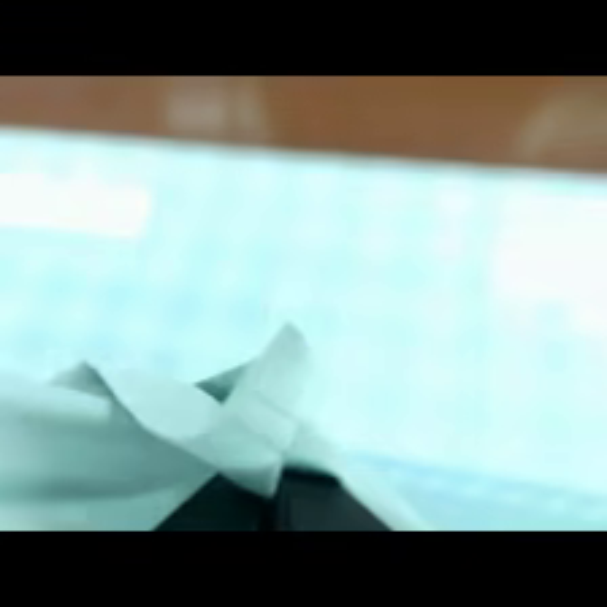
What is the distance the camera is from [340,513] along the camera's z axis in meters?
0.139

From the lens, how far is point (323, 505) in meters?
0.144

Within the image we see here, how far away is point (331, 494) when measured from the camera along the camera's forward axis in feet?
0.494
